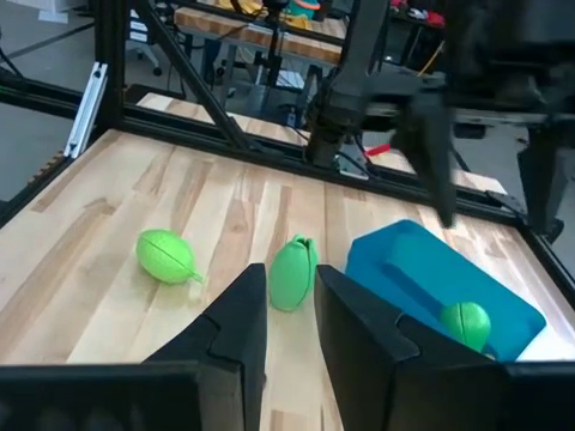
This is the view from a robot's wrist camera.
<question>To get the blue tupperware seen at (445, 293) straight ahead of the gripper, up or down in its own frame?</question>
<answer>down</answer>
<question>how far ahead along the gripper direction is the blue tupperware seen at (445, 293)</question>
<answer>about 12.4 inches</answer>
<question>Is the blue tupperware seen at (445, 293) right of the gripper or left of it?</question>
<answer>right</answer>
